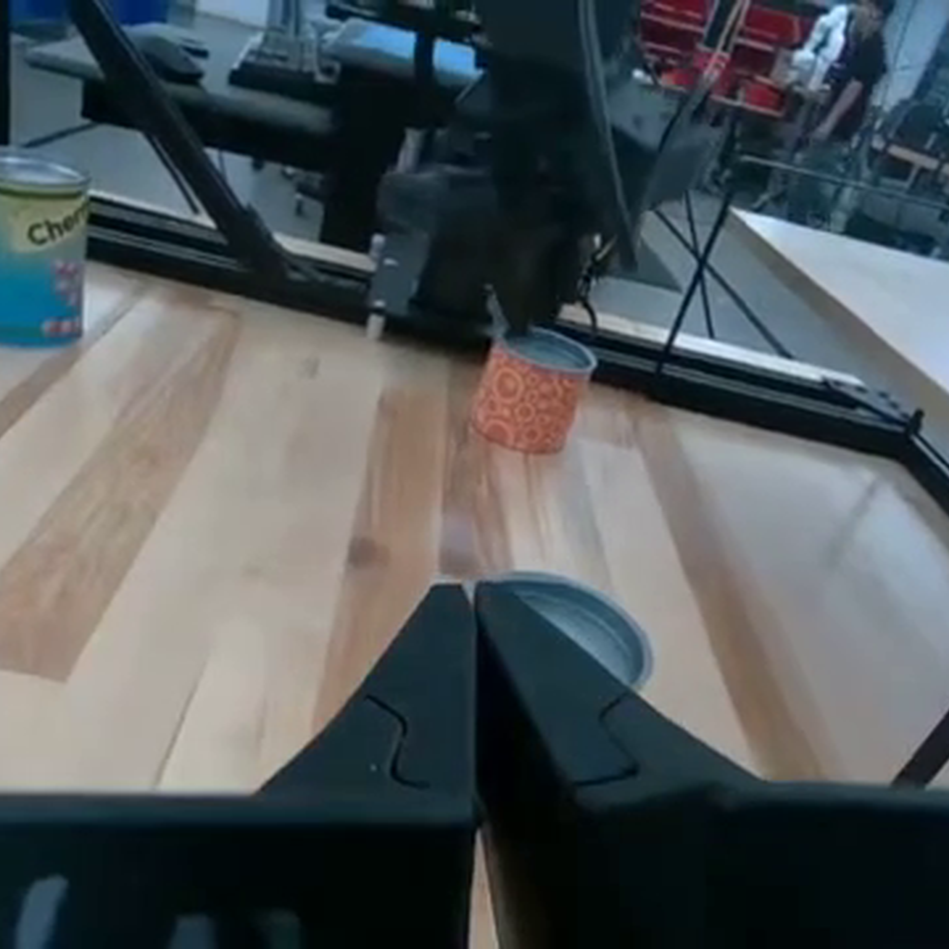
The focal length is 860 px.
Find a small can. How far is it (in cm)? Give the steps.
Location: (25, 188)
Edges: (26, 151), (26, 344)
Size in the image = 344 − 151 = 193 px
Real size ≈ 10.7 cm
Depth = focal length × real size ÷ size in the image = 860 × 10.7 ÷ 193 = 47.7 cm
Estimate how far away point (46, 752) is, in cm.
27.4
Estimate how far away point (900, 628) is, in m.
0.447
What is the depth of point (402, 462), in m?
0.484
